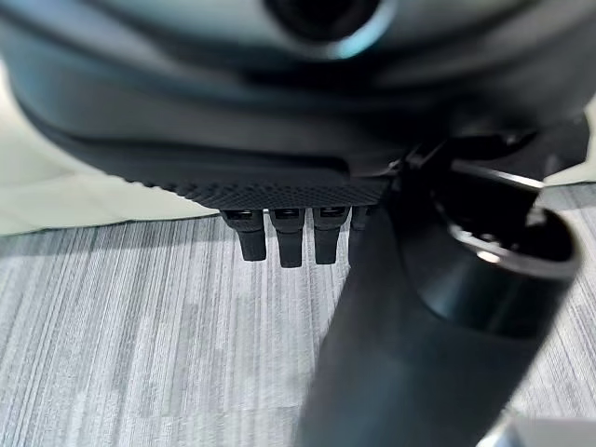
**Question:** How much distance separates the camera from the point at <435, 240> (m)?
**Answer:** 0.057 m

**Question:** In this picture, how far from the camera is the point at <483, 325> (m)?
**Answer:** 0.055 m

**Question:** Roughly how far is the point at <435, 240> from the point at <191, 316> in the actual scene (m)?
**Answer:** 0.719 m

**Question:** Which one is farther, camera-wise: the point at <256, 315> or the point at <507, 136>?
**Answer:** the point at <256, 315>

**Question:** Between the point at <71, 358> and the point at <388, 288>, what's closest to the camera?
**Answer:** the point at <388, 288>

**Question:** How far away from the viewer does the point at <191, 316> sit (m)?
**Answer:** 0.676 m

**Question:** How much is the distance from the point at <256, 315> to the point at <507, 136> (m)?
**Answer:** 0.664 m

